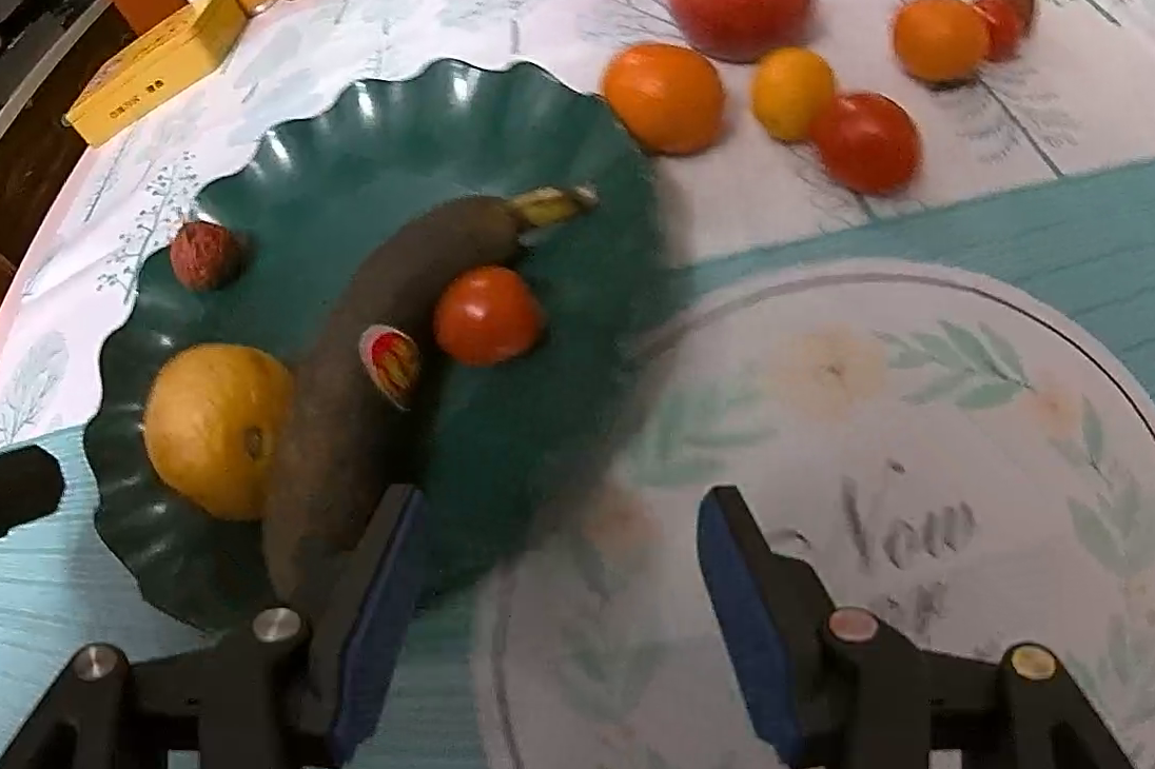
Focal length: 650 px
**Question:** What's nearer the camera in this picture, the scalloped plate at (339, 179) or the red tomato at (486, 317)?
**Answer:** red tomato

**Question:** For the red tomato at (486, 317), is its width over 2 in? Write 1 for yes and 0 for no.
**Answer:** 0

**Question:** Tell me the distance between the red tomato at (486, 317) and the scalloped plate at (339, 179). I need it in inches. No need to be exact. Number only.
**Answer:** 6

